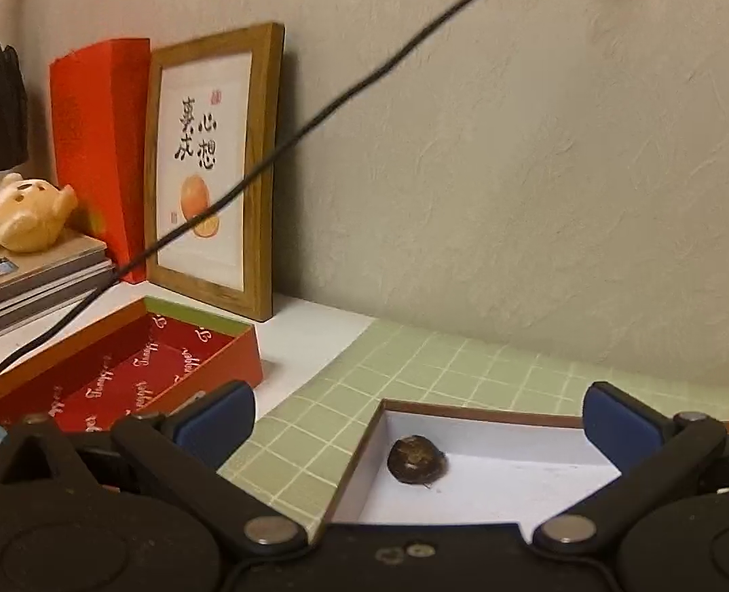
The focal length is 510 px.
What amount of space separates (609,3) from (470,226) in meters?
0.267

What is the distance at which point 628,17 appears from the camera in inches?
13.77

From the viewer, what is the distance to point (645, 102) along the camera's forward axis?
1.222 feet

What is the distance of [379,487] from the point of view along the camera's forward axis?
0.350m

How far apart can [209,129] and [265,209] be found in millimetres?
137

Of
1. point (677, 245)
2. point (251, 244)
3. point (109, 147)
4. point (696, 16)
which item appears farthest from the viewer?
point (109, 147)

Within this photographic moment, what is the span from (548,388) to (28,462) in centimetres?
42.6

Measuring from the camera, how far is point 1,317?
22.61 inches

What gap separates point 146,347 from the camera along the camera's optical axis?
54.3cm

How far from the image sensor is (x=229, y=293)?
0.622m

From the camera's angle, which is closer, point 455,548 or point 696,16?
point 455,548

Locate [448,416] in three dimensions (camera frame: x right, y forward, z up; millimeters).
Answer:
(60, 364, -89)

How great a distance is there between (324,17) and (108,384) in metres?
0.461

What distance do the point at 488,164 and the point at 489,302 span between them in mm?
148

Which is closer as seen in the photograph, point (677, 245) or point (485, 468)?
point (485, 468)

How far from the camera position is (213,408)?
0.398 ft

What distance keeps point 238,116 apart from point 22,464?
1.777 feet

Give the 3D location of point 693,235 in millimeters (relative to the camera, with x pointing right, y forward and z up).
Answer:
(299, 391, 52)

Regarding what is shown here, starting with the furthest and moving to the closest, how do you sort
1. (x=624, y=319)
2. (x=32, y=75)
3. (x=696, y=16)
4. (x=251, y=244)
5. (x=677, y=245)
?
(x=32, y=75) → (x=251, y=244) → (x=624, y=319) → (x=677, y=245) → (x=696, y=16)

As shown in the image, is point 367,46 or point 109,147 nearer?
point 367,46

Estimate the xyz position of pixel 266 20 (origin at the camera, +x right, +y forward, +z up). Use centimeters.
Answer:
(-13.0, 55.2, 33.6)

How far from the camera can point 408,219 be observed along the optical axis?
54.9 cm

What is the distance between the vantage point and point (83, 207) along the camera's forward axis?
741 millimetres
